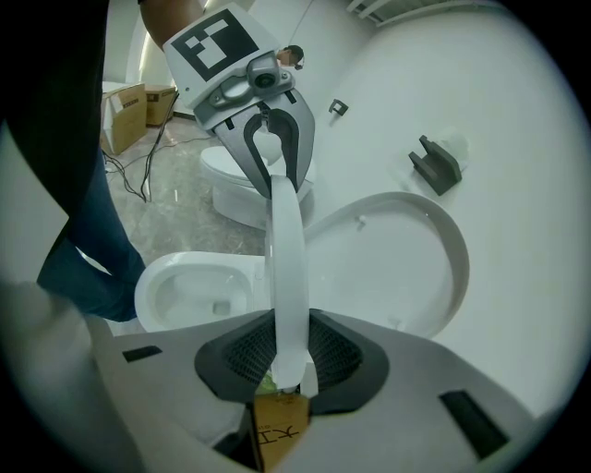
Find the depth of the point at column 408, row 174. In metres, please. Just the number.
0.414

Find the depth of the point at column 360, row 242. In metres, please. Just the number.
0.326

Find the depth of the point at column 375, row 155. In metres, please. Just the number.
0.575

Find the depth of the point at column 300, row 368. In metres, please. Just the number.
0.094

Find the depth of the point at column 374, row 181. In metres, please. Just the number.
0.562

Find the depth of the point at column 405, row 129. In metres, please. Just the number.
0.427

